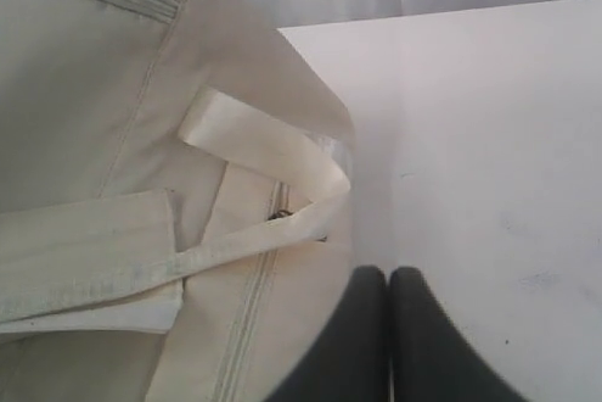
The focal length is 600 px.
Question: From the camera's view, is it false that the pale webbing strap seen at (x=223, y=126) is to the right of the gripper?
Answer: yes

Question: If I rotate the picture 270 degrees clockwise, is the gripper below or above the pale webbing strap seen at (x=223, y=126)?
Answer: above

